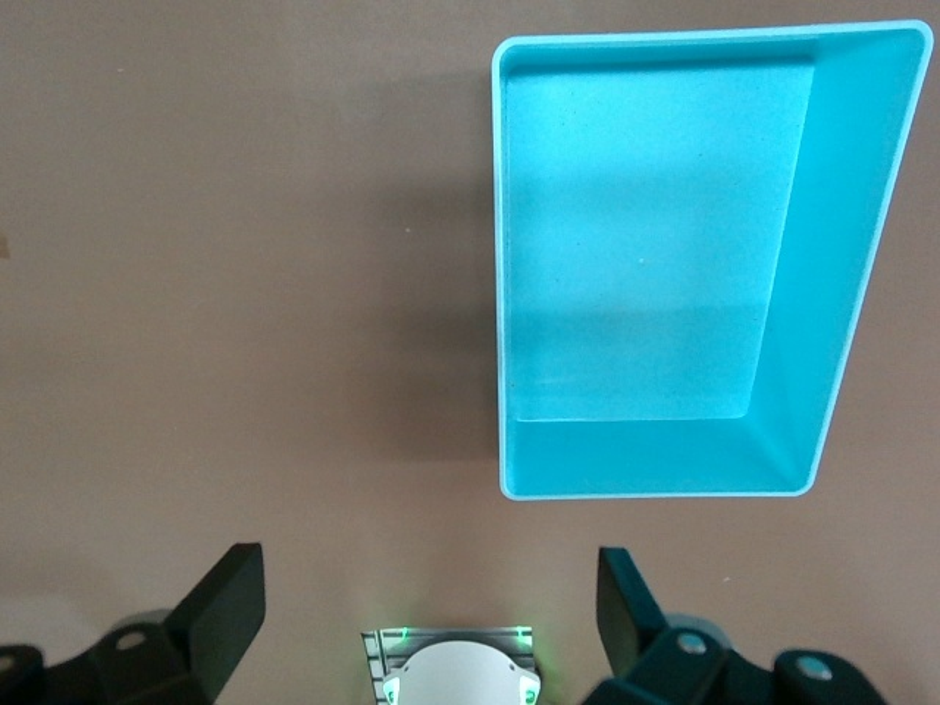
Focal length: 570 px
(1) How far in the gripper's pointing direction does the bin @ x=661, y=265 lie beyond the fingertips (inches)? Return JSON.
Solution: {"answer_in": 12.3}
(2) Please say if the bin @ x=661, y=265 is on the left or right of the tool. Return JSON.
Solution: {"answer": "right"}
